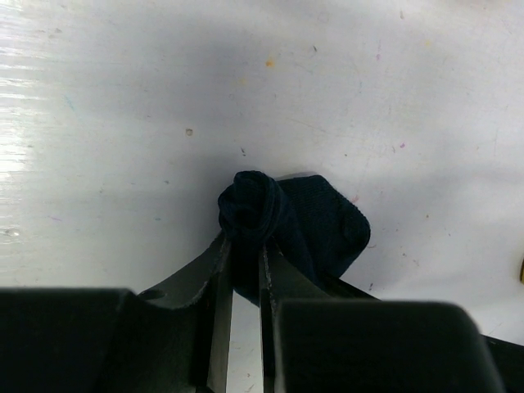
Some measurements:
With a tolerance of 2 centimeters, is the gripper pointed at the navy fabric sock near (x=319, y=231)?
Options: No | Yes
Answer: No
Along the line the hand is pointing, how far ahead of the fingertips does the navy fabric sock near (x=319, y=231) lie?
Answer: 1 centimeter
